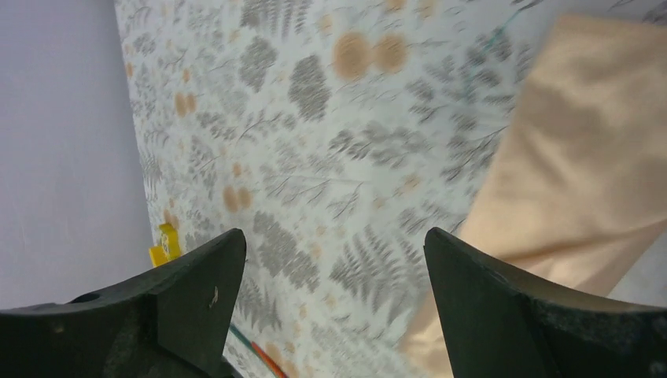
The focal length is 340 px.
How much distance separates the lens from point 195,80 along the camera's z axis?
48.9 cm

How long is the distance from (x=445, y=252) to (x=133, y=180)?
834 mm

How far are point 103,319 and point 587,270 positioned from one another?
23.0 centimetres

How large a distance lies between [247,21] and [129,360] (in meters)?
0.39

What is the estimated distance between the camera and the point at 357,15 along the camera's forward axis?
27.8cm

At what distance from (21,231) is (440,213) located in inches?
31.47

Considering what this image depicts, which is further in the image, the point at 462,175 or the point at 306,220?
the point at 306,220

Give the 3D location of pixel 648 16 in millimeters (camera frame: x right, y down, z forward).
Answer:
(152, -86, 165)

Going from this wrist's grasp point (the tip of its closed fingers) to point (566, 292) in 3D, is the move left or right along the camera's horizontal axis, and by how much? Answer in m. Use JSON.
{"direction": "right", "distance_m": 0.055}

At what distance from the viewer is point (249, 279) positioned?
1.644 feet

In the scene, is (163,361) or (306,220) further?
(306,220)

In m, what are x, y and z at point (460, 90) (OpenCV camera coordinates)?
(0.086, -0.070, 0.234)

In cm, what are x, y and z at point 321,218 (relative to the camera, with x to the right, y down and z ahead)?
(-1.6, 2.7, 36.3)

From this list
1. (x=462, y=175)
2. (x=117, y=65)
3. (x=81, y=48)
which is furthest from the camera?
(x=117, y=65)

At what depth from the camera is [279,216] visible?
414 mm

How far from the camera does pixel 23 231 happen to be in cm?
65.7

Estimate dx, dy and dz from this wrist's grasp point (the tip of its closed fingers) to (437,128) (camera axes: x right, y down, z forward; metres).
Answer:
(0.076, -0.066, 0.102)

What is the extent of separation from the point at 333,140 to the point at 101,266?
730 millimetres

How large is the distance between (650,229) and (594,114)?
6.8 centimetres

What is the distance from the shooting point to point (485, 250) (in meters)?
0.24

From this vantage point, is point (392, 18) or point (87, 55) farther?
point (87, 55)

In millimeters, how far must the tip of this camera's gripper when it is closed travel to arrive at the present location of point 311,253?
246

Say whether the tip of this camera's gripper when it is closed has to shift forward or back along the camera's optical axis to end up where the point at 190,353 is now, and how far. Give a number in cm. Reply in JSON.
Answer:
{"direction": "back", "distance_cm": 5.5}

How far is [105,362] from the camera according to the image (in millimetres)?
61

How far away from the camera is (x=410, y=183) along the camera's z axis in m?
0.28

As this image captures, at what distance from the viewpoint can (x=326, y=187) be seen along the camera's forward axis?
0.35 metres

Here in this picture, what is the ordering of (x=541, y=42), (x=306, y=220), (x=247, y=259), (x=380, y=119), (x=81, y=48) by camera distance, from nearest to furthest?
(x=541, y=42) < (x=380, y=119) < (x=306, y=220) < (x=247, y=259) < (x=81, y=48)
